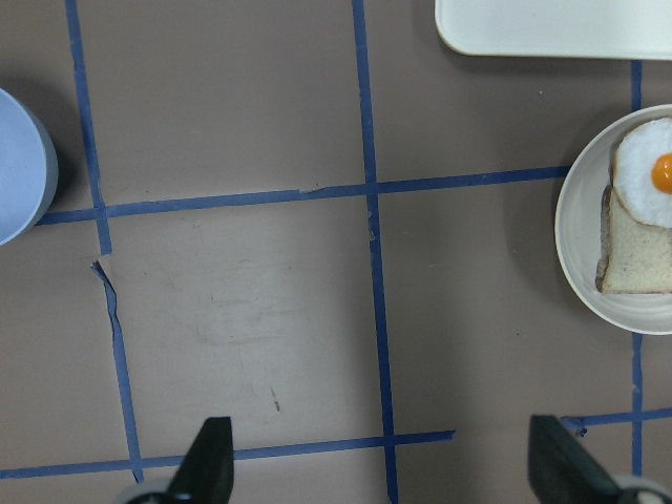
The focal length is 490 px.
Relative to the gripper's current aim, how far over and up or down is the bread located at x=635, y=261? Right: 9.8 inches, up: 0.8 inches.
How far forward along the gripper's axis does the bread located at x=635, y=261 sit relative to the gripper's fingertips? 10.9 inches.
